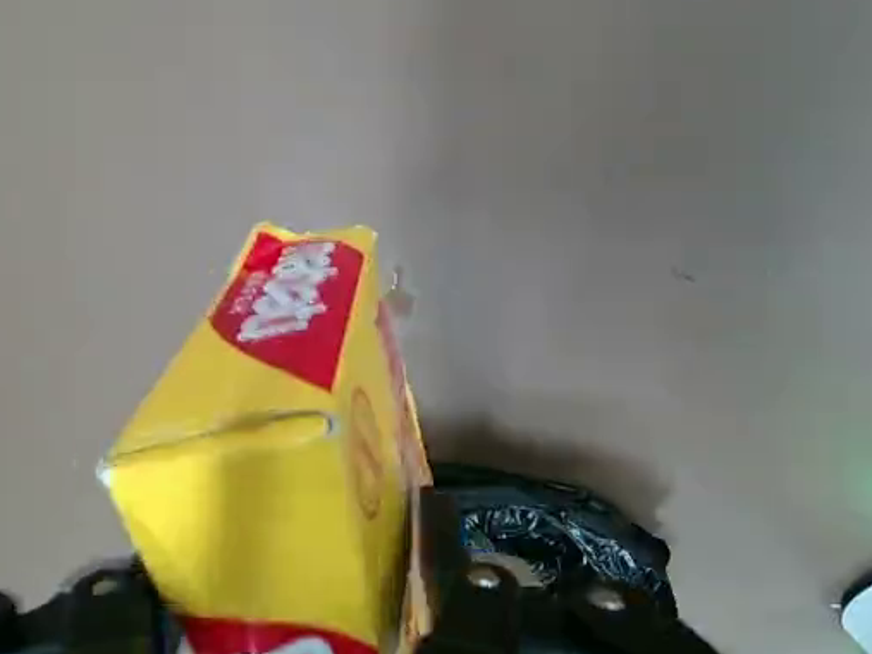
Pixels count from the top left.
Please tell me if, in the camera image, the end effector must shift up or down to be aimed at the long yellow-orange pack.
Up
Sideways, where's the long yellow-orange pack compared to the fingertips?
0.4 centimetres left
